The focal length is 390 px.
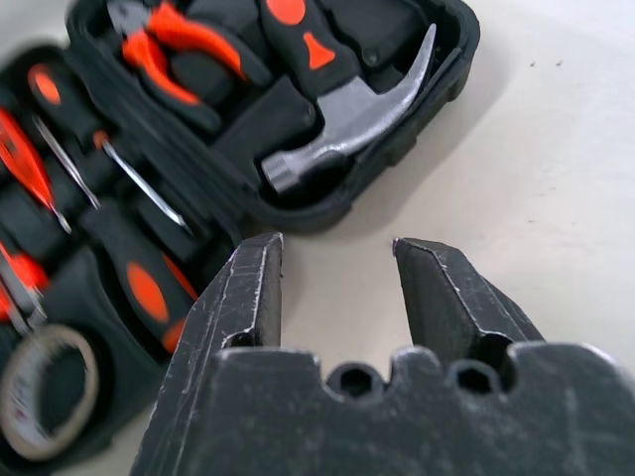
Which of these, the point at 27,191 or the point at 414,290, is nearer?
the point at 414,290

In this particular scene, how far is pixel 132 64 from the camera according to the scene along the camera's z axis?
22.5 centimetres

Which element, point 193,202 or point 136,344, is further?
point 193,202

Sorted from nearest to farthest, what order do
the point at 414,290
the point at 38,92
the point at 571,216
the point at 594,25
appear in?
the point at 414,290, the point at 571,216, the point at 594,25, the point at 38,92

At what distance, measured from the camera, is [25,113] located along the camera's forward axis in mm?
234

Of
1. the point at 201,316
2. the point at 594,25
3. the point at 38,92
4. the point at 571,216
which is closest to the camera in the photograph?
the point at 201,316

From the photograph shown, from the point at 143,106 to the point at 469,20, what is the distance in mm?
170

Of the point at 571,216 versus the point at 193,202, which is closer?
the point at 571,216

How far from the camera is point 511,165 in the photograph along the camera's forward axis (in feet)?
0.580

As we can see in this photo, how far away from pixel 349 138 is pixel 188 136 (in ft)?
0.267

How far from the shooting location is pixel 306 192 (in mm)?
182

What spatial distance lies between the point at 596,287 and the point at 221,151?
170 millimetres

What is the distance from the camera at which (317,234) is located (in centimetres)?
18.7

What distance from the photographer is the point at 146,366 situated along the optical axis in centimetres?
16.2

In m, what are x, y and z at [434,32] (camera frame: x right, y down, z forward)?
(0.055, -0.095, 0.181)

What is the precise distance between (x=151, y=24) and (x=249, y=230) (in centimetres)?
14.4

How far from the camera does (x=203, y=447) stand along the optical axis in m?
0.041

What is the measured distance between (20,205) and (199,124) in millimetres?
109

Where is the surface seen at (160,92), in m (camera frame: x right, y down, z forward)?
(-0.083, -0.077, 0.208)

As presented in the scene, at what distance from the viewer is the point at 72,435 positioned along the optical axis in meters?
0.162

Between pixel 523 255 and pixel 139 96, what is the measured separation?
0.209 m

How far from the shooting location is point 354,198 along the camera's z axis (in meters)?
0.181

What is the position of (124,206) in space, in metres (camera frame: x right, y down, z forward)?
(-0.096, -0.016, 0.197)
